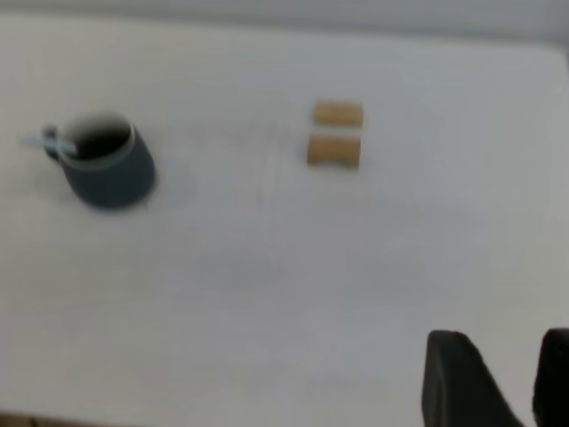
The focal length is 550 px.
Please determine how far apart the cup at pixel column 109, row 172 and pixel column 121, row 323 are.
Estimated: 6.1 inches.

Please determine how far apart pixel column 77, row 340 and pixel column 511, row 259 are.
Estimated: 17.6 inches.

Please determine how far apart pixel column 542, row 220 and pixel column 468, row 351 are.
Estimated: 22.1 inches.

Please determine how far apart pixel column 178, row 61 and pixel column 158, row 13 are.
Estimated: 3.9 inches.

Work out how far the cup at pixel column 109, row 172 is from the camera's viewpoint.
Maybe 22.6 inches.

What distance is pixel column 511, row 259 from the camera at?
It's about 23.2 inches away.

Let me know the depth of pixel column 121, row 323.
Close to 21.5 inches.

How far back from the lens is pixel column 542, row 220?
24.2 inches, roughly.

